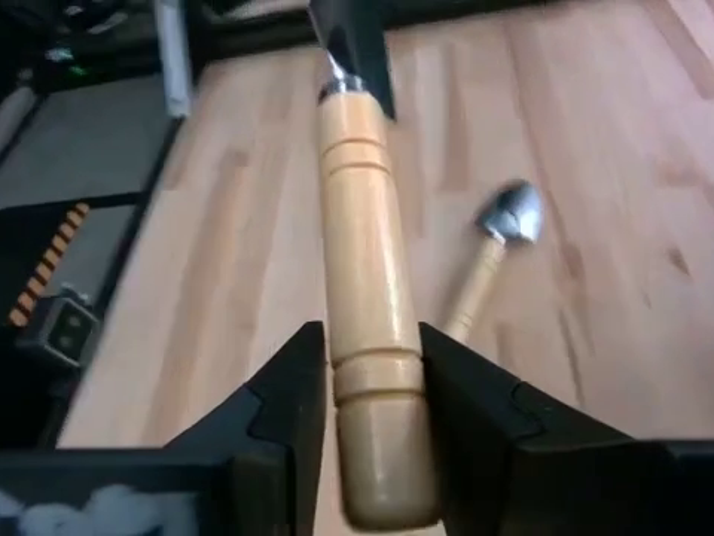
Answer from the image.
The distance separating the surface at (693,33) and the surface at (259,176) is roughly 0.443 m.
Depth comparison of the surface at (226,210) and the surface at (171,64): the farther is the surface at (171,64).
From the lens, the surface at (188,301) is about 0.401 m away.
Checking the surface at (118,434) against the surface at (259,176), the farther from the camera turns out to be the surface at (259,176).
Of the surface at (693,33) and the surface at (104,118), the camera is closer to the surface at (693,33).
